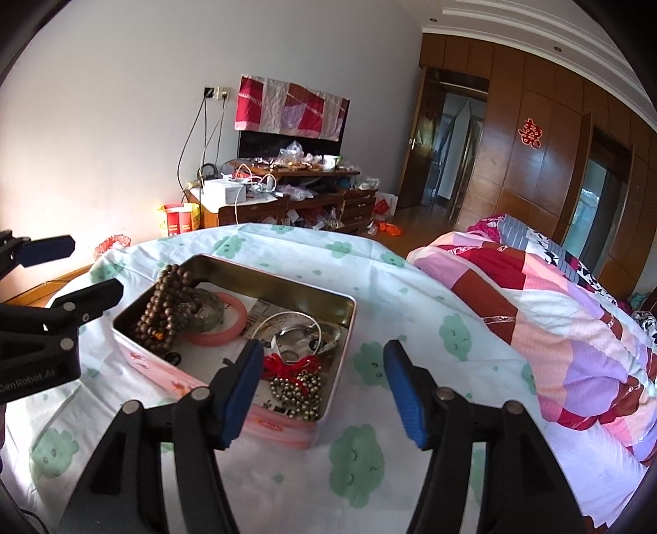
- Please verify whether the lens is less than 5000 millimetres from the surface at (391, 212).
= Yes.
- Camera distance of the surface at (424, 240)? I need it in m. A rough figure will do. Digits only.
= 2.49
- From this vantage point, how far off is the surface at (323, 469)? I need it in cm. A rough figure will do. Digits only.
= 15
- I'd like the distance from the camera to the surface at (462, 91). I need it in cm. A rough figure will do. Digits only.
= 242
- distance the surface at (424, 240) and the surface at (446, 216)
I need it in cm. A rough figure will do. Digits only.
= 168
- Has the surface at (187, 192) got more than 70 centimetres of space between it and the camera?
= Yes.
